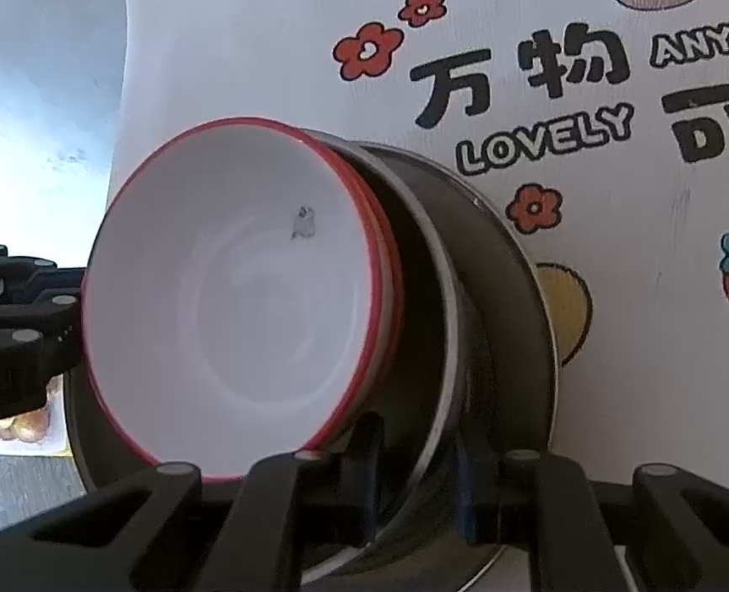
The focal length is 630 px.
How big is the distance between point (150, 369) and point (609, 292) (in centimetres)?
13.8

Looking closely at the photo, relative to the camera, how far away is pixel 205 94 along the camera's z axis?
288mm

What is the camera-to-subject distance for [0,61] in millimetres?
410

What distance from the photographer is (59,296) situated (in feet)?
0.59

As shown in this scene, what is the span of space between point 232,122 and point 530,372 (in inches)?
3.56

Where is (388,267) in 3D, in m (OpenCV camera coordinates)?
(0.005, -0.005, 0.120)

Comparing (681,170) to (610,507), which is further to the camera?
(681,170)

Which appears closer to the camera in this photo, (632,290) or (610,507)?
(610,507)

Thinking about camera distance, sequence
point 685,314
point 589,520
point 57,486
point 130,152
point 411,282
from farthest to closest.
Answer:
point 57,486
point 130,152
point 685,314
point 411,282
point 589,520

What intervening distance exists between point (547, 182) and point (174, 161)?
0.12 m

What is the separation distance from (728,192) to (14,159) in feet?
1.97

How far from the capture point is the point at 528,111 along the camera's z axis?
8.50 inches

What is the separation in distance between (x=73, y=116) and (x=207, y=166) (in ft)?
1.41

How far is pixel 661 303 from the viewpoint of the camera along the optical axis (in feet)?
0.59

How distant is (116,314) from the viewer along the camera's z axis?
0.491ft

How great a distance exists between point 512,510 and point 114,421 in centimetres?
9.4

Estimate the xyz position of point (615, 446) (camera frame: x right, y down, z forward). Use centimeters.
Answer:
(7.5, 4.6, 17.5)

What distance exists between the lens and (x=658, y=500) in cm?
7.8

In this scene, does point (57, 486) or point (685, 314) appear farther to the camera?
point (57, 486)

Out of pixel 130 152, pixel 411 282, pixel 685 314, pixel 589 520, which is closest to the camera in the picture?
pixel 589 520

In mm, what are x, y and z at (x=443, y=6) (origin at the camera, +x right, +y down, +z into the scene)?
(32, -122, 244)

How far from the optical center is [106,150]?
55.5cm

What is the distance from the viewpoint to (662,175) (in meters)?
0.19
